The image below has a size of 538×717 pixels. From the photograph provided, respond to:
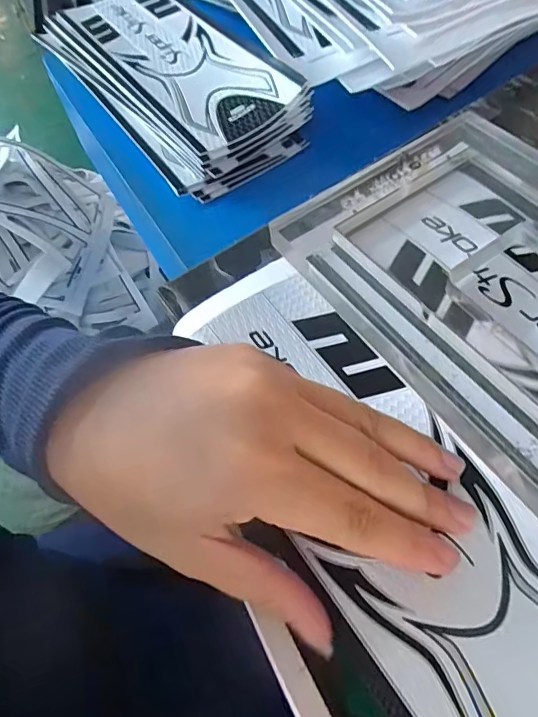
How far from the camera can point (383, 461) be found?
0.579 ft

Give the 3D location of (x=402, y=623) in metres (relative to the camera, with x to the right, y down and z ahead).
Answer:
(0.048, 0.095, 0.184)

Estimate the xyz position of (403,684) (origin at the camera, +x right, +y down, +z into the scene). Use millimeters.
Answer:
(47, 112, 177)

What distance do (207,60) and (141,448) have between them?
34.9 cm

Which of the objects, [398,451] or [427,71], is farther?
[427,71]

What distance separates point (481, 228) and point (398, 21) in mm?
171

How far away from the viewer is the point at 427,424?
22.0 centimetres

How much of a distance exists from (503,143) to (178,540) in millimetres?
277

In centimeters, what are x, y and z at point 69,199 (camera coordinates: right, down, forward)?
(-30.7, -24.7, 75.9)

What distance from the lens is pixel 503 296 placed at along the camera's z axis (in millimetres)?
245

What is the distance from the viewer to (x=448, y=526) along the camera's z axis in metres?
0.188

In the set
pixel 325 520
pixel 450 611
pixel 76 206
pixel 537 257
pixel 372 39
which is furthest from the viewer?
pixel 76 206

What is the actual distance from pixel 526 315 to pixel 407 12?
0.230 metres

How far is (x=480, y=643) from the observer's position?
177 millimetres

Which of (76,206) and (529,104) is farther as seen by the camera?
(76,206)

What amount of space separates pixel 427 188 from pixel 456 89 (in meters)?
0.169

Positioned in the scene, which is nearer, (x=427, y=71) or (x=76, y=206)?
(x=427, y=71)

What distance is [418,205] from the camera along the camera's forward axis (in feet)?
0.877

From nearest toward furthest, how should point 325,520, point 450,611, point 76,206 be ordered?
point 325,520 → point 450,611 → point 76,206

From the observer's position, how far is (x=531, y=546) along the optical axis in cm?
19.2

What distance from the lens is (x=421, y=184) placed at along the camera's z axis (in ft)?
0.892

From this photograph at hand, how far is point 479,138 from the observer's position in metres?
0.284
